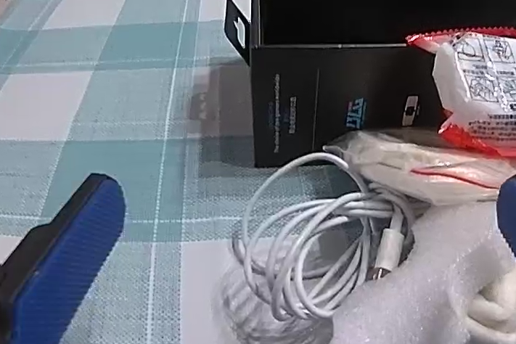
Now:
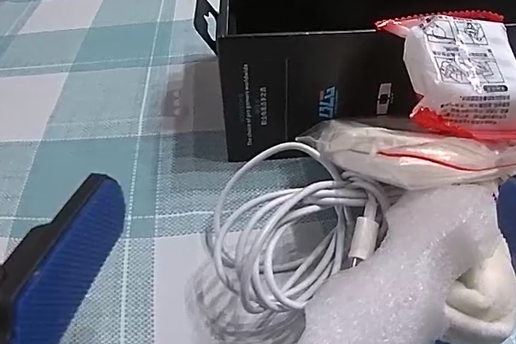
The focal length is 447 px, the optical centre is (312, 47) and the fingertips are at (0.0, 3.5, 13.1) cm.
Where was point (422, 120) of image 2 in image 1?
[450, 137]
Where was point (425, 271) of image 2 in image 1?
[450, 284]
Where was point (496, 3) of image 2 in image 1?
out of view
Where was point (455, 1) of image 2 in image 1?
[481, 14]
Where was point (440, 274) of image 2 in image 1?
[463, 288]
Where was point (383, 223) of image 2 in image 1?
[408, 235]
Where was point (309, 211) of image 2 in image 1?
[338, 222]
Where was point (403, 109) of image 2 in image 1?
[429, 122]
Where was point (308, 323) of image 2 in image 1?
[336, 331]
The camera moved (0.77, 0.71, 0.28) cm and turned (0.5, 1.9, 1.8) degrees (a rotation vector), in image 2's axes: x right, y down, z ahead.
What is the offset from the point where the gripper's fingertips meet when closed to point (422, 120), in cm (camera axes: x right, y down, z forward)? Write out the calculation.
In image 1: (450, 137)
Lens distortion: too large to triangulate
Depth ≈ 16.6 cm
Right of the camera = (x - centre x) · depth / focal length = (422 - 312) · 16.6 / 447 = 4.1 cm
Down from the camera = (y - centre y) · depth / focal length = (120 - 47) · 16.6 / 447 = 2.7 cm
Offset = (right, down, depth) - fingertips = (4.1, 2.7, 16.6) - (0.0, 3.5, 13.1) = (4.1, -0.8, 3.5) cm
If I closed now, would that point be between the fingertips? no
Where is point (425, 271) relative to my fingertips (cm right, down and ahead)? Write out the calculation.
In image 1: (450, 284)
Lens distortion: too large to triangulate
Depth ≈ 12.1 cm
Right of the camera ≈ 3.5 cm
Down from the camera ≈ 6.8 cm
Offset = (right, down, depth) - fingertips = (3.5, 6.8, 12.1) - (0.0, 3.5, 13.1) = (3.5, 3.3, -1.0) cm
If I closed now, would that point be between the fingertips? no
